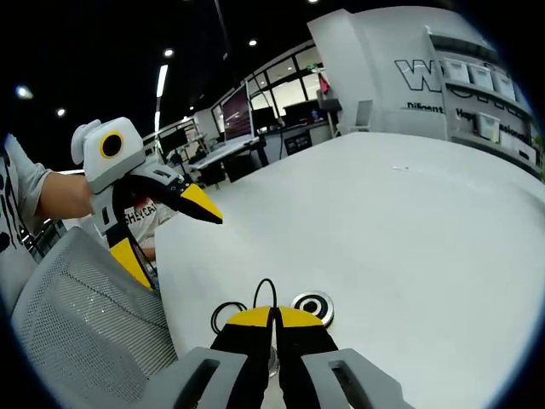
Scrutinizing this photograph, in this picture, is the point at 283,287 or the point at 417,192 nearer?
the point at 283,287

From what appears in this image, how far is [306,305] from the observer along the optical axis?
150mm

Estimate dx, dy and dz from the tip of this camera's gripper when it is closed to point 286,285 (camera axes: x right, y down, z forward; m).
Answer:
(0.010, 0.018, 0.074)

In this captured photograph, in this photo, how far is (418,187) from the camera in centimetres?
29.1

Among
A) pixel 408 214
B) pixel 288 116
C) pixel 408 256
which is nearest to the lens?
pixel 408 256

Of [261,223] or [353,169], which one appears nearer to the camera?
[261,223]

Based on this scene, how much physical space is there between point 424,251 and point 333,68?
2.63 m

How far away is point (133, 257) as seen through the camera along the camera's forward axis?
0.12 m

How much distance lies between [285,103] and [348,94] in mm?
2068

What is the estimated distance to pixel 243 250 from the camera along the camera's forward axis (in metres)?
0.28

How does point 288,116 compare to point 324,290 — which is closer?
point 324,290

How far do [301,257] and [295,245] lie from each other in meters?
0.03

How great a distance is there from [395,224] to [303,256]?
0.492 ft

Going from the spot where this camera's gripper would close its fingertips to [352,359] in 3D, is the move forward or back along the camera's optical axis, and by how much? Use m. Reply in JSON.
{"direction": "back", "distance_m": 0.080}

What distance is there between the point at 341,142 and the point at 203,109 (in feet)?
17.98

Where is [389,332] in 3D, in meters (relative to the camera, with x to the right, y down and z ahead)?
(0.104, 0.105, 0.113)

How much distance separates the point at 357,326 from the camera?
13.1cm

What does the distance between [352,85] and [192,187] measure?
97.96 inches

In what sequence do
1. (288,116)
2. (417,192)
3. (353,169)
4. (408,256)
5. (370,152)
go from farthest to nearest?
(288,116) > (370,152) > (353,169) > (417,192) > (408,256)

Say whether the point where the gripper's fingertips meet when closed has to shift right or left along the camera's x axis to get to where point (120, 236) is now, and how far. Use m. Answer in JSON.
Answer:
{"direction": "left", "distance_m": 0.140}

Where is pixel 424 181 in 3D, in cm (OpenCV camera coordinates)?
(34.1, -7.9, 30.0)

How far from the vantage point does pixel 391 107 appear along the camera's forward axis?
1563 mm

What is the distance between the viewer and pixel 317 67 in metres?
2.46

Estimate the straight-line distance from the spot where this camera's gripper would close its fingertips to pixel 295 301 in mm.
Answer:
42

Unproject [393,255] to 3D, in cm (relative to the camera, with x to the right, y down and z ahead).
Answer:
(14.8, 4.8, 18.5)

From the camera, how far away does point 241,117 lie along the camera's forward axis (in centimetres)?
64.8

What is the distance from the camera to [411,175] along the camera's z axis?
0.34 metres
